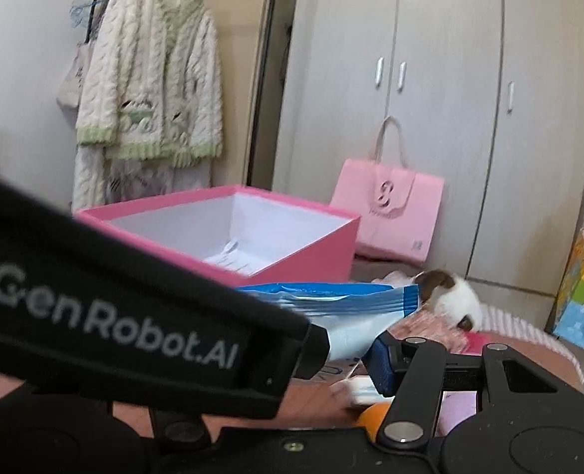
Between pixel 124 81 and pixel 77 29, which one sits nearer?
pixel 124 81

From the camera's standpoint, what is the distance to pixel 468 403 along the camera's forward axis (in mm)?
249

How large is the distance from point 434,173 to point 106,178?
1.063 m

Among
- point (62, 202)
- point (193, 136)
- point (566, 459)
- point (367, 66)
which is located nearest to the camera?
point (566, 459)

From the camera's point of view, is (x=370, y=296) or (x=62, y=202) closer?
(x=370, y=296)

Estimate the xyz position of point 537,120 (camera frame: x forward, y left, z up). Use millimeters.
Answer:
(925, -756, 361)

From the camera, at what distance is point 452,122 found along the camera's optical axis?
1.024 meters

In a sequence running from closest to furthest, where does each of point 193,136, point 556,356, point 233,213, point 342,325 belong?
point 342,325, point 556,356, point 233,213, point 193,136

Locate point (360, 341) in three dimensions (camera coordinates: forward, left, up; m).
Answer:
(0.114, -0.022, -0.033)

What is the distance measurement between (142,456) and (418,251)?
3.280 feet

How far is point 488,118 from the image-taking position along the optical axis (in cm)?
98.2

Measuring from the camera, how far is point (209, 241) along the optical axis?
0.536 meters

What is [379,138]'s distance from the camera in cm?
111.4

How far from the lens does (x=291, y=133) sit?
1209 mm

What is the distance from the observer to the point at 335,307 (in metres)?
0.115

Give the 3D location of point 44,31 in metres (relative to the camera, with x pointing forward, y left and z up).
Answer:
(1.146, 1.054, 0.883)

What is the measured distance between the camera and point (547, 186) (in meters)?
0.954

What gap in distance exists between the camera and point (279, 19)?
131.5 centimetres

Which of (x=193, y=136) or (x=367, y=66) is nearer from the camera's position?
(x=367, y=66)

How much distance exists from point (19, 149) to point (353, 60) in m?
1.373

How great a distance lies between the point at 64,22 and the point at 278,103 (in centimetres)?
105.9

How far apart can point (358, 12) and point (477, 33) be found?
39.1 centimetres

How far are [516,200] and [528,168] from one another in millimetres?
107
